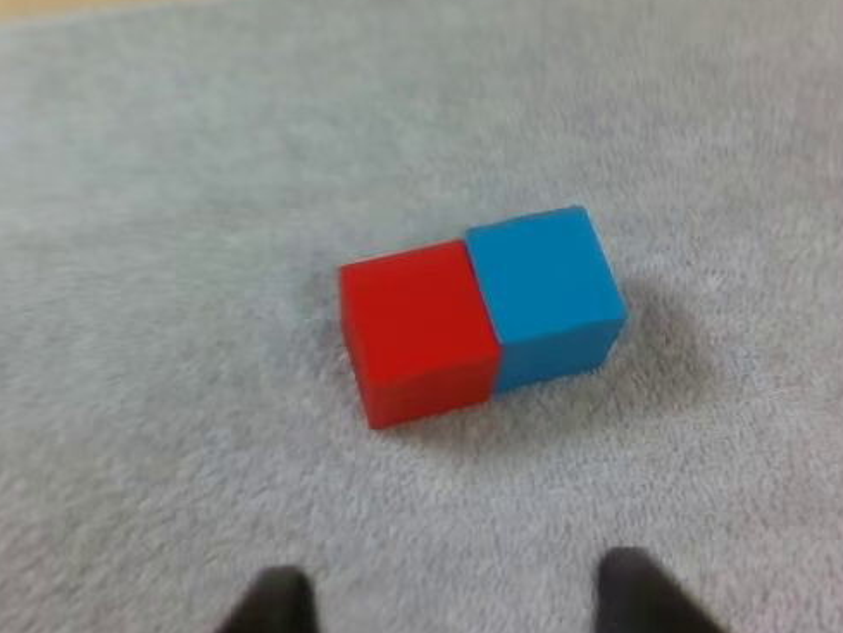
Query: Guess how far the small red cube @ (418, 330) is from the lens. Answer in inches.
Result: Close to 10.9 inches.
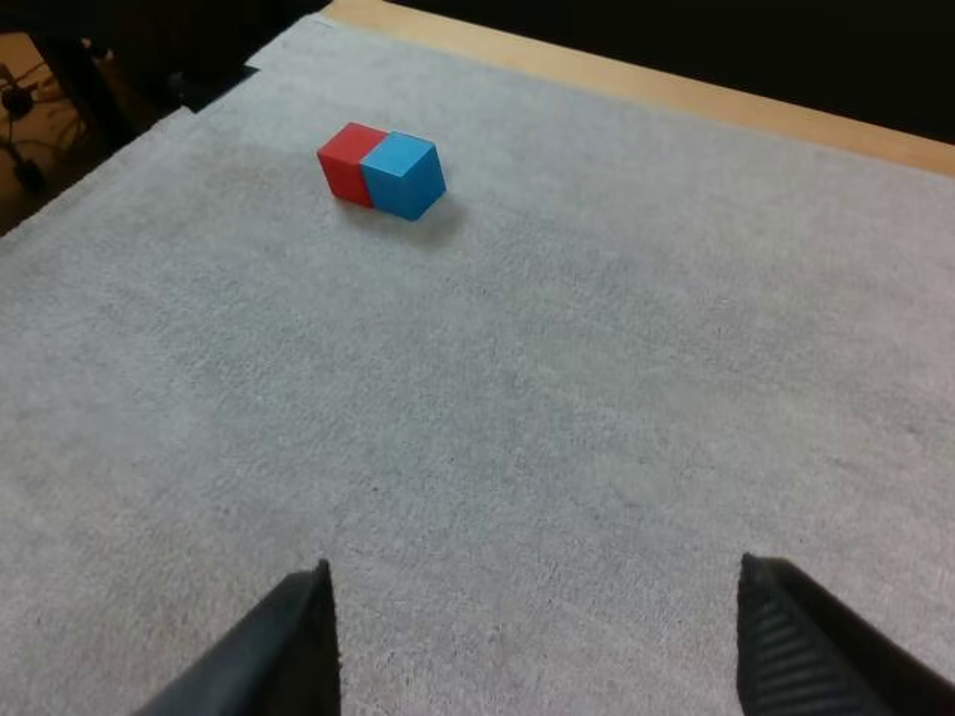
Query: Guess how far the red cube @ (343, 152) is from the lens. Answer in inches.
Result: Close to 25.0 inches.
